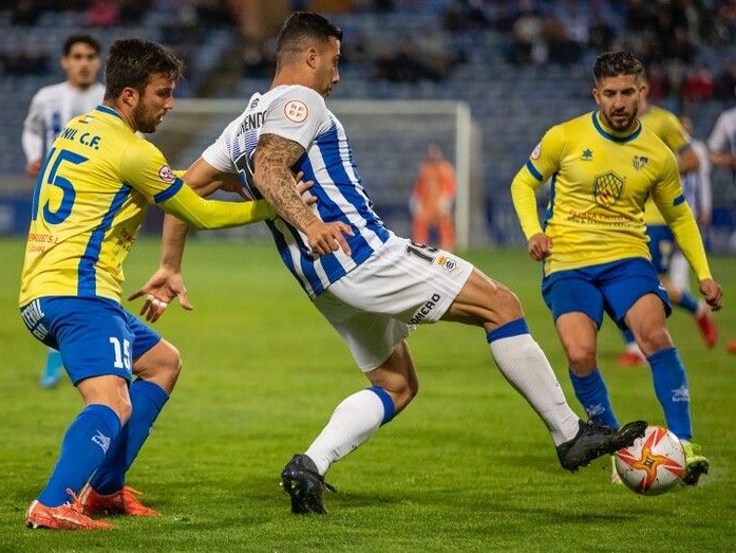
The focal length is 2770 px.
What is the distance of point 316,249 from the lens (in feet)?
36.4

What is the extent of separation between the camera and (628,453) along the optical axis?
1246 centimetres

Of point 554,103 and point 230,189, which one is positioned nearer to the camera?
point 230,189

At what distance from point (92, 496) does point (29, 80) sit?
57632mm

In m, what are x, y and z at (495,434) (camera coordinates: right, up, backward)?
(0.81, -0.99, -17.45)

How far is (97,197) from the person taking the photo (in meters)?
11.4

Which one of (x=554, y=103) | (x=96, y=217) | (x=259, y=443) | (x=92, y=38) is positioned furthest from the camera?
(x=554, y=103)

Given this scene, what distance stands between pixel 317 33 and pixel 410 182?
50291 mm

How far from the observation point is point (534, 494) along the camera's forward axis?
529 inches

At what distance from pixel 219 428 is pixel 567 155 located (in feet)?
11.9

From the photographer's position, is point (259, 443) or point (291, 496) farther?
point (259, 443)

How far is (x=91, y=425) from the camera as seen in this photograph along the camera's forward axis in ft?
35.7

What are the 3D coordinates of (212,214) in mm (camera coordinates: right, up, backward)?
(-660, 265, -11757)

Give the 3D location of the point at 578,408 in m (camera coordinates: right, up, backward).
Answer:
(1.46, -0.92, -19.25)

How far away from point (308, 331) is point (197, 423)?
11.8m

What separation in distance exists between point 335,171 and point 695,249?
11.2ft

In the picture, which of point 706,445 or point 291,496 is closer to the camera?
point 291,496

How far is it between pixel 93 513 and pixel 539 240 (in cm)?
329

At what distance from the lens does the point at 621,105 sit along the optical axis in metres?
14.6

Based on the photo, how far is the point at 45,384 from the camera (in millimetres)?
21061

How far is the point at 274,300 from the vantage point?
3609cm

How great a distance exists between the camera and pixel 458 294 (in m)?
11.8

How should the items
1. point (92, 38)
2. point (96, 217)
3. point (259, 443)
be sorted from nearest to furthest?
point (96, 217), point (259, 443), point (92, 38)
